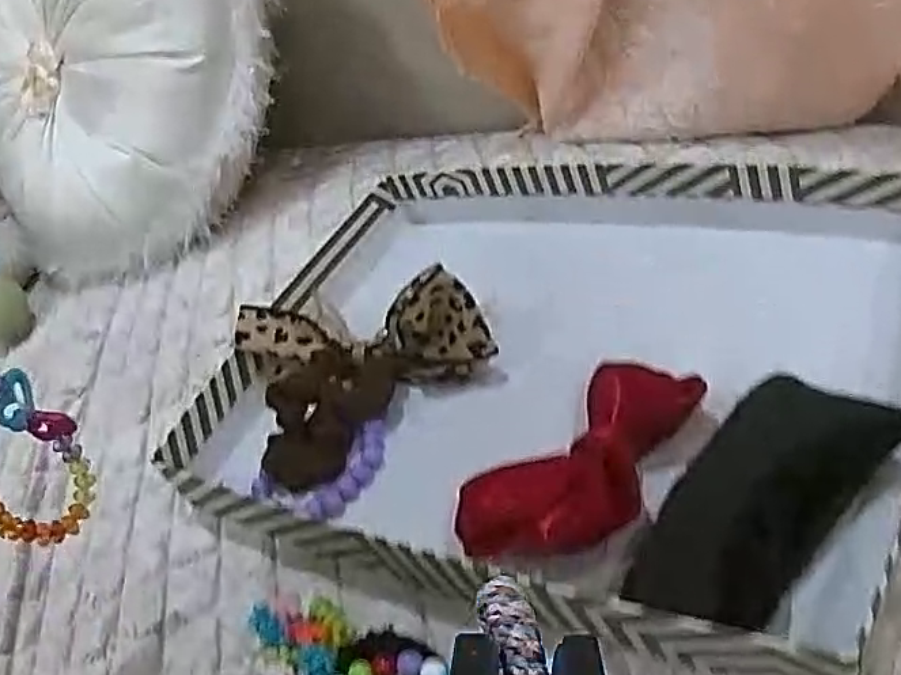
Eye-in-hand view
**Question:** Leave the rightmost of the two items and take the other. Which one gets taken, the black pouch or the red bow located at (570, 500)?
**Answer:** The red bow

**Question:** If this picture were rotated 180 degrees, would the red bow end up to the left or right of the black pouch?
**Answer:** Right

